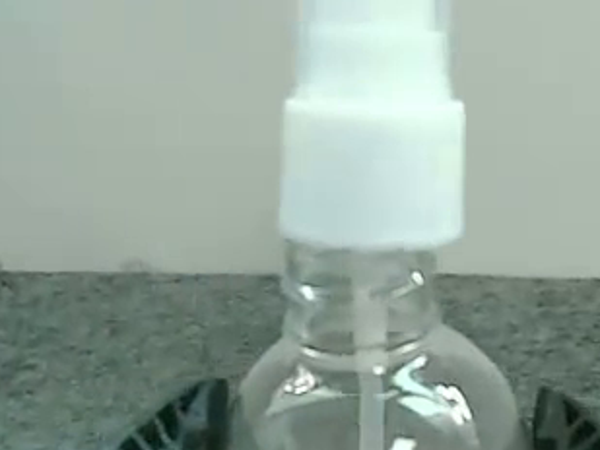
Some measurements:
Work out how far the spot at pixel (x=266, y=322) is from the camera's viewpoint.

Roughly 294 millimetres.

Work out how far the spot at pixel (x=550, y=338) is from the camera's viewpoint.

Roughly 265 millimetres.

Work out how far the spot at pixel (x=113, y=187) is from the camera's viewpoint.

Roughly 323 millimetres.

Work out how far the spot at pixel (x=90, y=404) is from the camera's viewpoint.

Roughly 270 millimetres.

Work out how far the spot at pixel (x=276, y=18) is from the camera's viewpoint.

Roughly 275 millimetres.

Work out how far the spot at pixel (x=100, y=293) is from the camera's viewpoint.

Roughly 327 millimetres.

